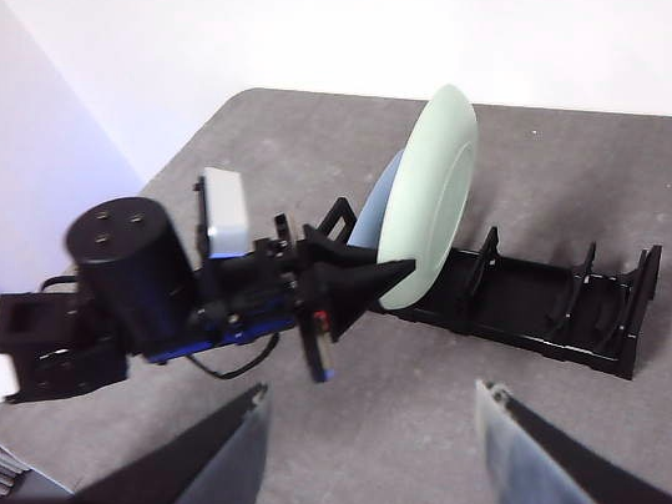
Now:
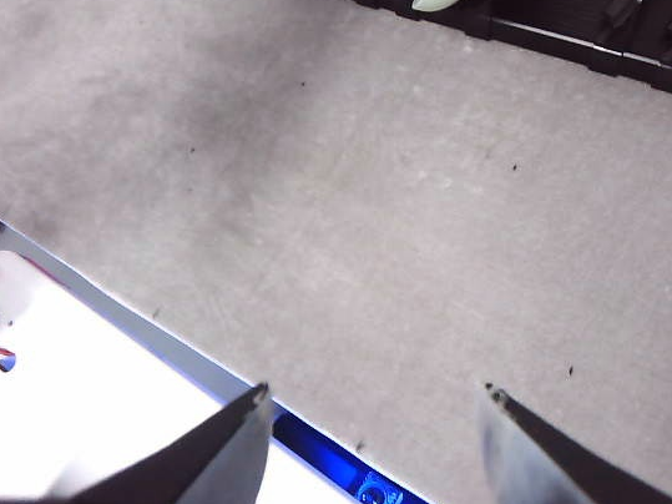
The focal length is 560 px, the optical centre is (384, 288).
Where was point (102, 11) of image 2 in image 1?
hidden
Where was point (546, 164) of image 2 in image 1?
hidden
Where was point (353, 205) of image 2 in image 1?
[373, 466]
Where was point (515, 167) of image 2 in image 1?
hidden
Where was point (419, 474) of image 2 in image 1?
out of view
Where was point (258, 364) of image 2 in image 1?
out of view
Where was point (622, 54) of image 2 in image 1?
[564, 346]
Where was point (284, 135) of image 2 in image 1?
[316, 410]
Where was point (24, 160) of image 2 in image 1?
[97, 438]
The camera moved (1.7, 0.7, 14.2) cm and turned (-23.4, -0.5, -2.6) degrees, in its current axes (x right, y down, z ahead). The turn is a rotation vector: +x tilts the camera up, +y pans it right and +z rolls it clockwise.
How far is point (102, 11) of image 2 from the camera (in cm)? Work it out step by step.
Same point in image 1: hidden, so can't triangulate
Depth by eye ≈ 62.2 cm
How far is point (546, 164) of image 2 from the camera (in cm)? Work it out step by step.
Same point in image 1: hidden, so can't triangulate
Depth by eye ≈ 44.5 cm
